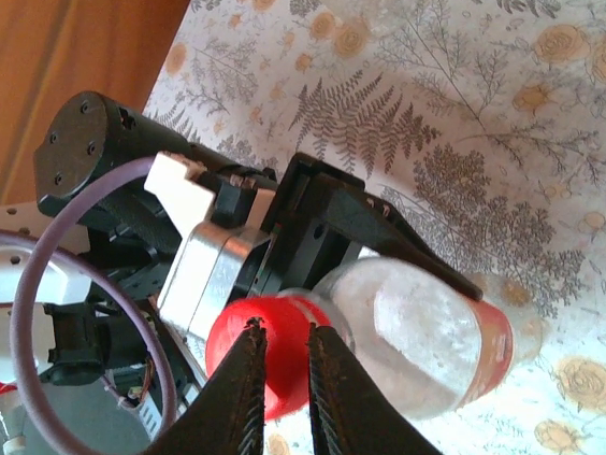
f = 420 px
Prompt: Suppose someone mistakenly exchanged the positions of the red cap @ (288, 316) and the bottle @ (433, 347). Would the bottle @ (433, 347) end up on the right or left of the red cap @ (288, 316) from this camera's view?
Response: left

Prompt: Were the two exactly the same model, which would appear bigger in this gripper's view, the red cap @ (288, 316) or the bottle @ (433, 347)?
Response: the red cap

Prompt: Which of the bottle @ (433, 347) or the red cap @ (288, 316) could the wrist camera touch with a longer straight move?
Response: the bottle

Prompt: Along the image's horizontal, which way should someone push the red cap @ (288, 316) to move it toward the bottle @ (433, 347), right or left?
Response: right

